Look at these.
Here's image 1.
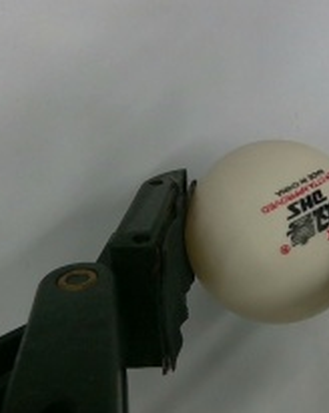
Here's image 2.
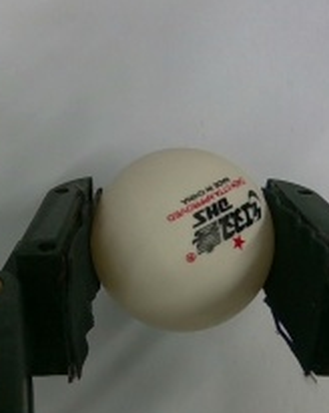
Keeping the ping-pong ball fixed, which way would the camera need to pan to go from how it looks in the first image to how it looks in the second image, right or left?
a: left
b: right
b
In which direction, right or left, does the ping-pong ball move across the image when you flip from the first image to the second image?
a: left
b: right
a
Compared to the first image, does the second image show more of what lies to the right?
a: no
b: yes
b
